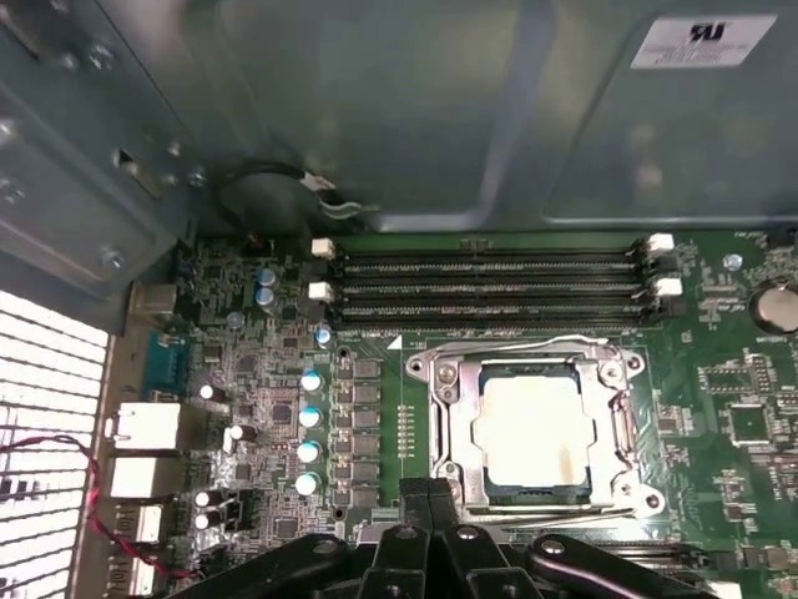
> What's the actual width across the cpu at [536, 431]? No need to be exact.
The span of the cpu at [536, 431] from edge to edge is 5 cm.
